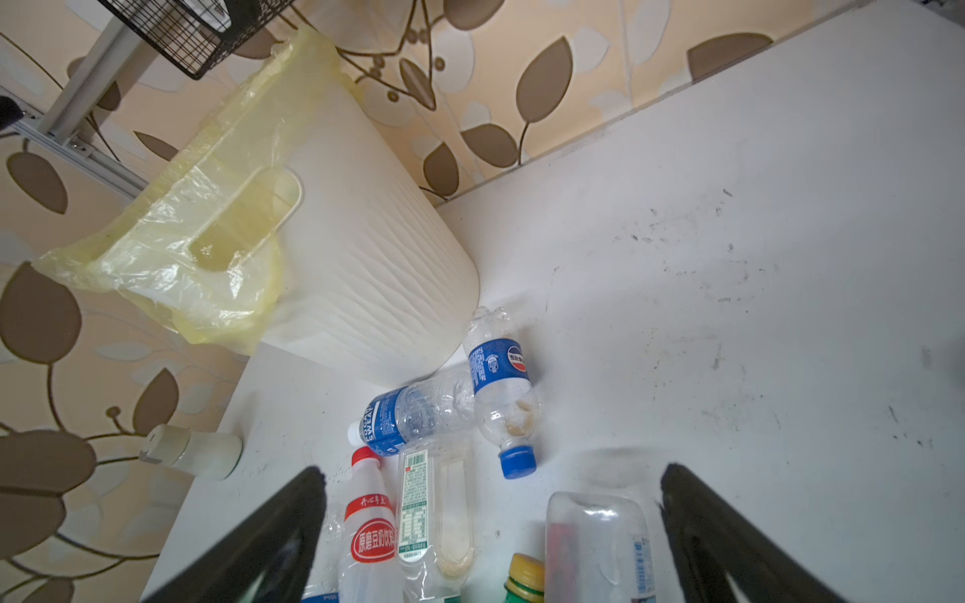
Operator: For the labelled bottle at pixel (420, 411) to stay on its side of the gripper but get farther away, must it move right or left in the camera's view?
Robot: left
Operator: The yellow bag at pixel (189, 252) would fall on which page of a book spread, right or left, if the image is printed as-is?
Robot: left
